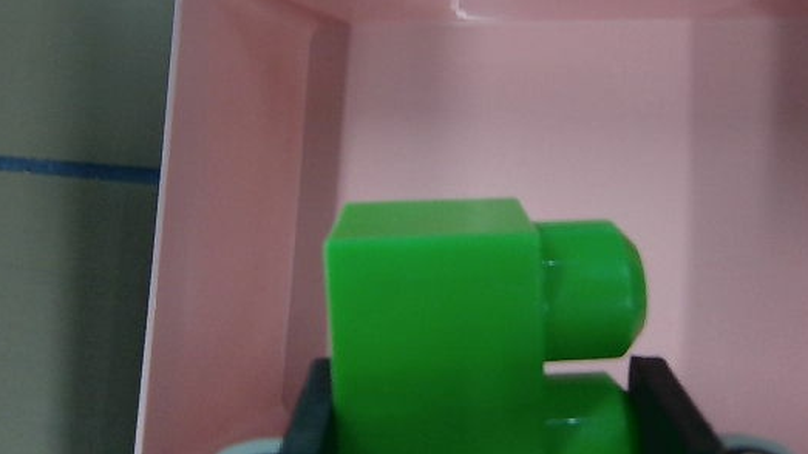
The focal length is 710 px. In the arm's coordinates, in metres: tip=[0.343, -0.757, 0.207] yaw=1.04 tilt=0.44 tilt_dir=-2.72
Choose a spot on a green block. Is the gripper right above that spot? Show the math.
Green block: at (450, 295)
Spot straight below the gripper: (488, 397)
Offset right in the picture ≈ 0.005 m, ignoring height (the point only appears left of the landing spot because of the viewpoint)
Offset up in the picture ≈ 0.025 m
Picture right, in the arm's axes = (cos(yaw), sin(yaw)) = (cos(1.04), sin(1.04)) = (0.506, 0.862)
Picture up, in the arm's axes = (-sin(yaw), cos(yaw)) = (-0.862, 0.506)
Move = offset right × picture right + offset up × picture up = 0.005 × (0.506, 0.862) + 0.025 × (-0.862, 0.506) = (-0.019, 0.017) m
Goal = tip + move = (0.343, -0.757) + (-0.019, 0.017) = (0.324, -0.740) m
Distance to move = √((-0.019)² + 0.017²) = 0.025 m
Lined up (within 0.02 m)? 0.025 ≥ 0.02, so no
